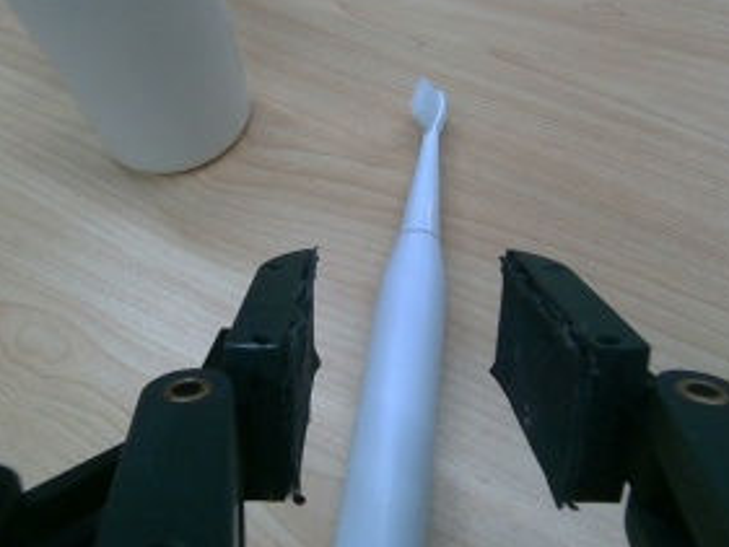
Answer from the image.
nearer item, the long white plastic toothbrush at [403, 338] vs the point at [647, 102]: The long white plastic toothbrush at [403, 338]
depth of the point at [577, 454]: 3 inches
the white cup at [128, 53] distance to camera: 8 inches
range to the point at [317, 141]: 10 inches
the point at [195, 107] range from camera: 9 inches
